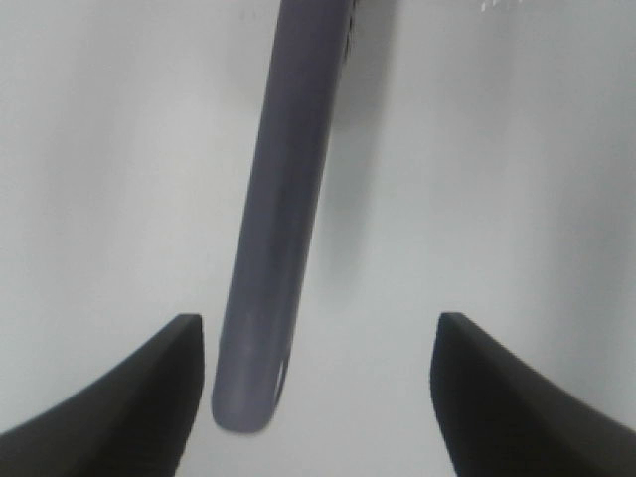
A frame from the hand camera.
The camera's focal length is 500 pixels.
### How far does the spot at (450, 264) lie from the point of view of this shot?
31.4 centimeters.

### i need the depth for the spot at (430, 292)
31.7 centimeters.

### Is distance camera to the spot at (21, 293) smaller than 60 centimeters?
Yes.

### Find the distance between the spot at (629, 182) and the camera.
30.5 centimeters.

